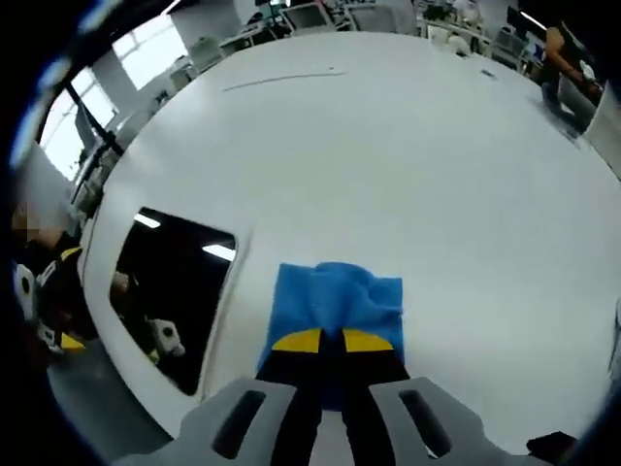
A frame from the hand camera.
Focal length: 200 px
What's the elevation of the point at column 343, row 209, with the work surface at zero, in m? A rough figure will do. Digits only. 0.00
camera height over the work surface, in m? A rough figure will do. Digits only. 0.14
